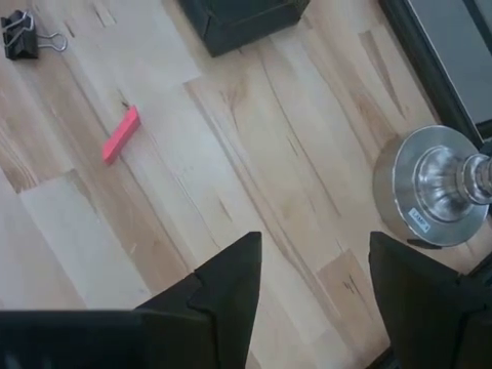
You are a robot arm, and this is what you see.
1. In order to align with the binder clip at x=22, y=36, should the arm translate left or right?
left
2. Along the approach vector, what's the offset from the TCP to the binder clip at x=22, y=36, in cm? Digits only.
18.2
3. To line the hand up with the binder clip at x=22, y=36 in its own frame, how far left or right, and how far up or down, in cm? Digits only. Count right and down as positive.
-21.3, -7.5
